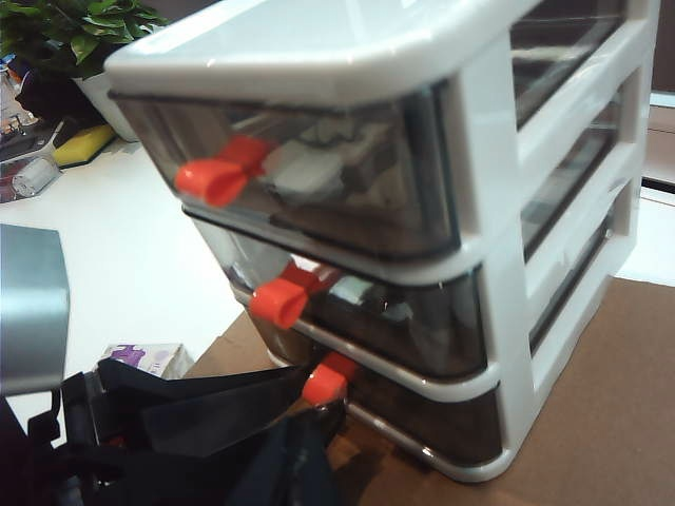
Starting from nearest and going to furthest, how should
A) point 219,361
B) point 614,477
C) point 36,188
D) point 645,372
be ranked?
point 614,477, point 645,372, point 219,361, point 36,188

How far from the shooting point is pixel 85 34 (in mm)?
728

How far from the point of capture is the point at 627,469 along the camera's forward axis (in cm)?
16.8

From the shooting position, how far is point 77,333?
477mm

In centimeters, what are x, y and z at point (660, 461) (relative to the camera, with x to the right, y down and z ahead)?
(11.0, 7.3, 16.7)

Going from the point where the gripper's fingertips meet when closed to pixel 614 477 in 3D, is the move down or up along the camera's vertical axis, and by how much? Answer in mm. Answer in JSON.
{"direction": "down", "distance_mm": 41}

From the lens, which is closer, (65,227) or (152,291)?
(152,291)

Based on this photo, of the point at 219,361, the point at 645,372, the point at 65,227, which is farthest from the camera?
the point at 65,227

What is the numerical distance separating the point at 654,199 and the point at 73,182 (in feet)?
2.714

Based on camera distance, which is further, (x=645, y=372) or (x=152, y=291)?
(x=152, y=291)

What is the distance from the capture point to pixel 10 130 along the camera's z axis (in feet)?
3.313

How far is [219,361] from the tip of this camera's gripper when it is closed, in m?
0.188

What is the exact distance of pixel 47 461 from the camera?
0.166 meters

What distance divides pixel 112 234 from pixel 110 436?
502mm

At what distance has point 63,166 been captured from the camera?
88.7 centimetres

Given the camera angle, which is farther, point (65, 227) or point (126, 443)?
point (65, 227)

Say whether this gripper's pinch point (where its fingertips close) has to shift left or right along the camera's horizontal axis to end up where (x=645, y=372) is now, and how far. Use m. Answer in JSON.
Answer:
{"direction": "right", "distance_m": 0.130}

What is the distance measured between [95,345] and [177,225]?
0.621 ft

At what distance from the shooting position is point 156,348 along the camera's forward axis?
378mm

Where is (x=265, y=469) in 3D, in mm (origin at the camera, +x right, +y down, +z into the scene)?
(-13, 37, 82)

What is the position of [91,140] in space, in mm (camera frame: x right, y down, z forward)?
(-469, -206, 897)

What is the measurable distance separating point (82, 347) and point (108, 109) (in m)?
0.545

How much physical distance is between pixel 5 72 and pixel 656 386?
1.441 meters

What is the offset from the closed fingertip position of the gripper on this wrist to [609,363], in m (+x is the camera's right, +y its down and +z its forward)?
(0.119, 0.009, 0.104)

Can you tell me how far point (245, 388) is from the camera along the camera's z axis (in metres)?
0.197

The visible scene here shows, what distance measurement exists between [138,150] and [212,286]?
1.617 ft

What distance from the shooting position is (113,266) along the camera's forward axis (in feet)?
1.843
